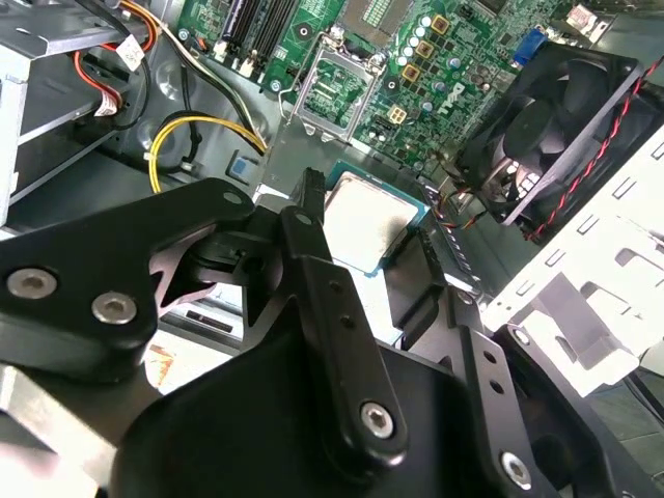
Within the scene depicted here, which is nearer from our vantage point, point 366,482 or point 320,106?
point 366,482

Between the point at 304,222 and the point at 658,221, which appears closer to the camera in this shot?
the point at 304,222

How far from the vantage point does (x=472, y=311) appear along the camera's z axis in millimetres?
114

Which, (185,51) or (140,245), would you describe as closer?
(140,245)

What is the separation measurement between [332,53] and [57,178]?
0.216m

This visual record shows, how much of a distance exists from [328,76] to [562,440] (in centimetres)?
28.2

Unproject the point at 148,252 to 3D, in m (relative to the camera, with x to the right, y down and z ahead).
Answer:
(-0.035, 0.001, 0.078)

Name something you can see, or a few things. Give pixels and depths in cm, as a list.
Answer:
- black fan (550, 125): 21.8 cm
- cpu (365, 220): 14.6 cm

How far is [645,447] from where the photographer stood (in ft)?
6.765

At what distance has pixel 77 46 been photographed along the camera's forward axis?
19.6 centimetres

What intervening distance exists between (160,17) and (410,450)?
1.071ft

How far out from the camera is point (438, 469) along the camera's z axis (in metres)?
0.068

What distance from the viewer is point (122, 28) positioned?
0.759 ft

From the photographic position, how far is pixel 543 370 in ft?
0.344

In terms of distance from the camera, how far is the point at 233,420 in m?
0.061

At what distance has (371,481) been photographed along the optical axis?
6.0 cm

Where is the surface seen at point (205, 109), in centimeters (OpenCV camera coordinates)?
(-10.1, -11.1, 32.9)

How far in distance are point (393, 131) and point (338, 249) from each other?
20.9 centimetres
